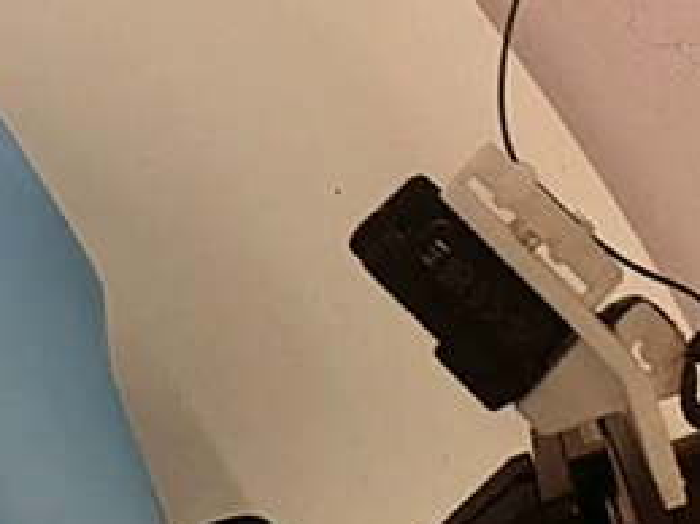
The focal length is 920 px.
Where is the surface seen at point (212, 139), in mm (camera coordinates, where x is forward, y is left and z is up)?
(431, 64, 59)

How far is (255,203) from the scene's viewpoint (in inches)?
16.96

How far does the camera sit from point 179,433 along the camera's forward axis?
34.1 cm

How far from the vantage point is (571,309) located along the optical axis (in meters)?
0.20

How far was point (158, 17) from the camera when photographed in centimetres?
45.0

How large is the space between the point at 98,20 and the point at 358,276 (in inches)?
6.98

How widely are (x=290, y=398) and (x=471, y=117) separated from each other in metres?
0.30

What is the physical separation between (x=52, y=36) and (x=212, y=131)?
0.09 metres

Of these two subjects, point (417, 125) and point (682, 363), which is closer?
point (682, 363)

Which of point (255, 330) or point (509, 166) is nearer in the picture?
point (509, 166)

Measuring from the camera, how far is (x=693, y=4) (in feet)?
2.22

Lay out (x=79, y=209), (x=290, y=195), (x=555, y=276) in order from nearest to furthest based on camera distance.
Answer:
(x=555, y=276)
(x=79, y=209)
(x=290, y=195)

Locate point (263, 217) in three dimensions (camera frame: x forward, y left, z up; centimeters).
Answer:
(43.1, 4.0, 2.1)

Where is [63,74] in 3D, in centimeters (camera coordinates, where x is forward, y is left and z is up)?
(38.6, 12.3, 8.5)

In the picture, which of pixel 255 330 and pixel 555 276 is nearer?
pixel 555 276

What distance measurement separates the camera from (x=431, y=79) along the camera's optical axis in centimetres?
60.8

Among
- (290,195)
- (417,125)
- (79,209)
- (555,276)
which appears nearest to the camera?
(555,276)

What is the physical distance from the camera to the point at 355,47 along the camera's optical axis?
561 mm

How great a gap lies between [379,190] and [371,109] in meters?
0.06

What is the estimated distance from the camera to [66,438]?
0.19 metres

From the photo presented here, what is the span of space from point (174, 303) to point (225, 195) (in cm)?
7.1

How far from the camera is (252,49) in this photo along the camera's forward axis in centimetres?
48.9

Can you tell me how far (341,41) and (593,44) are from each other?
0.27m
